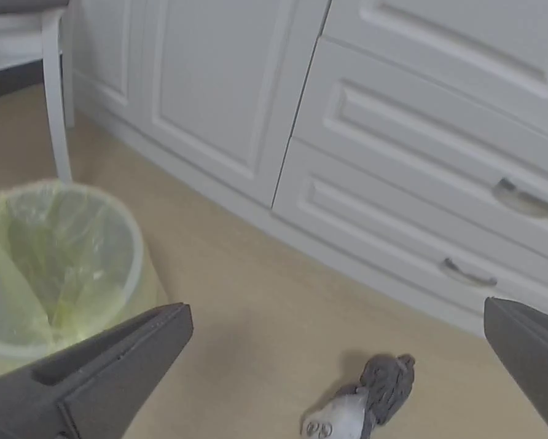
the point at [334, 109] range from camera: 0.477 meters
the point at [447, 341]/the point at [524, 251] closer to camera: The point at [524, 251]
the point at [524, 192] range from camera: 0.385 meters
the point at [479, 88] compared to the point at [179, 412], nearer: The point at [479, 88]
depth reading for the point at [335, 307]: 0.634 meters
